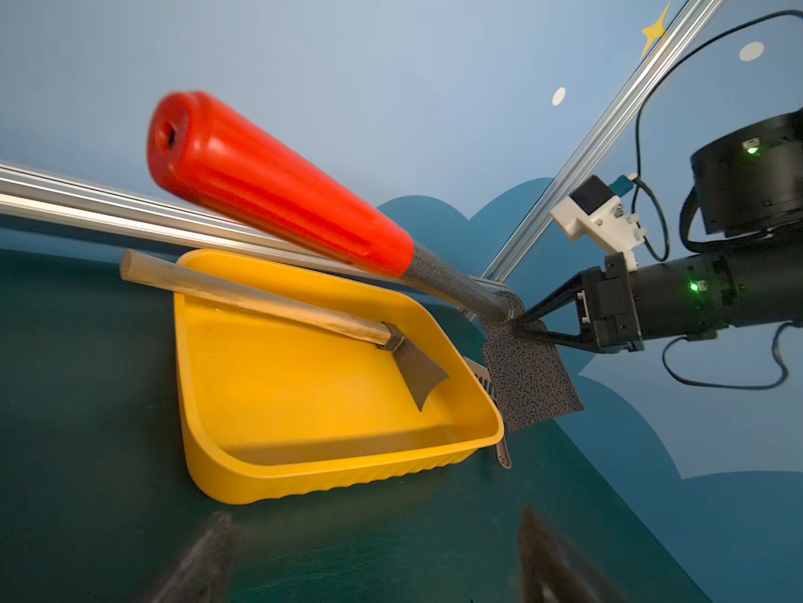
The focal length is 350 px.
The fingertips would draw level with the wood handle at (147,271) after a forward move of 19.3 cm.
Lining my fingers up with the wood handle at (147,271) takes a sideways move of 17.3 cm to the left.
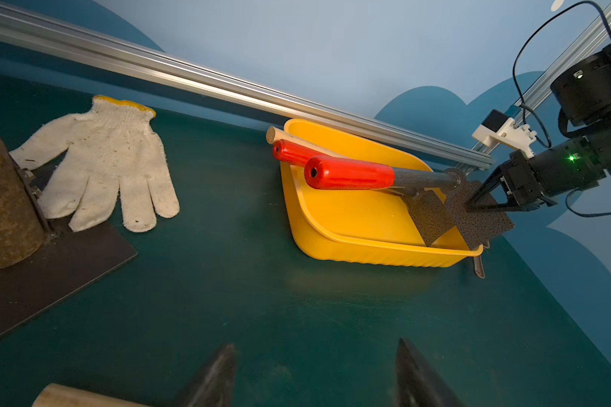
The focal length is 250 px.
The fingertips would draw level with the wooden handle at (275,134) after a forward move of 25.8 cm.
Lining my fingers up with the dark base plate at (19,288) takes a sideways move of 23.4 cm to the left.
